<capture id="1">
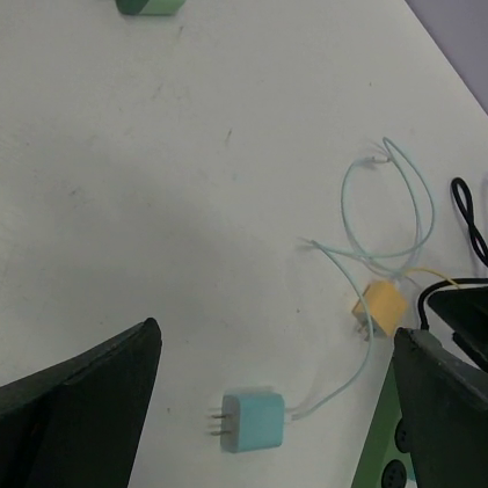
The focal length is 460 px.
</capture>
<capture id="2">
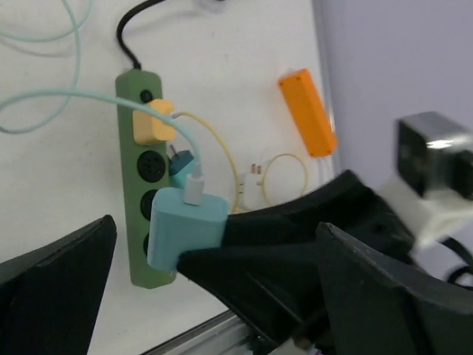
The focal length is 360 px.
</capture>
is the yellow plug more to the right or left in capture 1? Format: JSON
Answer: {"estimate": "right"}
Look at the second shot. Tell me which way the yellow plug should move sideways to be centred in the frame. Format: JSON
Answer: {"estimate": "right"}
